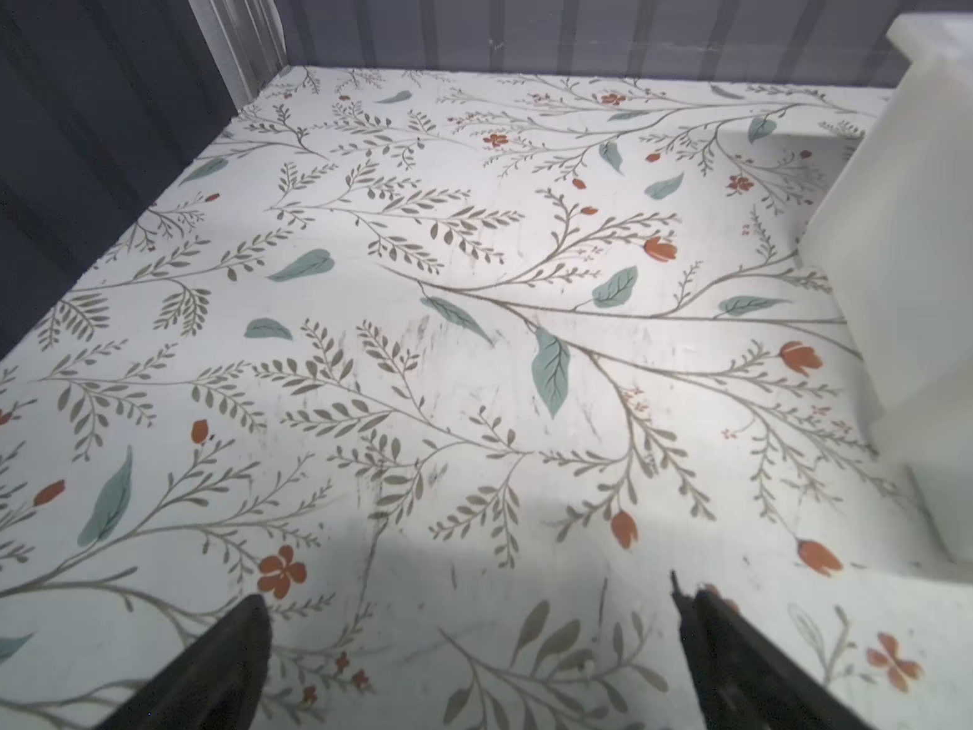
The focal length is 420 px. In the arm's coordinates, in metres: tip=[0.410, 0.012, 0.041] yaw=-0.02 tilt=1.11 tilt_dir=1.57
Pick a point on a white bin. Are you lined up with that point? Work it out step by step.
White bin: pixel (941, 236)
Where the gripper would land if it went straight down: (479, 639)
Gap right in the picture ≈ 0.144 m
Gap up in the picture ≈ 0.092 m
Picture right, in the arm's axes = (cos(yaw), sin(yaw)) = (cos(-0.02), sin(-0.02)) = (1.000, -0.020)
Picture up, in the arm's axes = (-sin(yaw), cos(yaw)) = (0.020, 1.000)
Move = gap right · picture right + gap up · picture up = 0.144 · (1.000, -0.020) + 0.092 · (0.020, 1.000) = (0.146, 0.089) m
New position = tip + move = (0.410, 0.012) + (0.146, 0.089) = (0.556, 0.101) m
Length of the move = √(0.146² + 0.089²) = 0.171 m
Lined up (within 0.02 m)? 0.171 ≥ 0.02, so no
